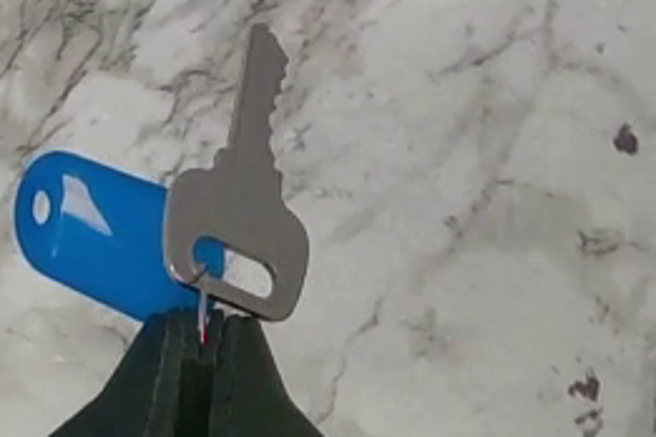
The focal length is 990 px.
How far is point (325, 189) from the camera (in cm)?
30.9
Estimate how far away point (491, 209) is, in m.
0.309
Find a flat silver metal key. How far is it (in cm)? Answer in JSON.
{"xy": [240, 204], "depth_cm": 14.9}
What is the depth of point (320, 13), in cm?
30.7
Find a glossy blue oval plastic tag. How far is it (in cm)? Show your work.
Pixel: (99, 234)
Opposite edges: (88, 298), (131, 177)
Size in the image = √((131 - 88)² + (298 - 177)²) = 128 px
Actual size ≈ 2.2 cm
Depth = focal length · actual size / size in the image = 990 · 2.2 / 128 = 17.0 cm
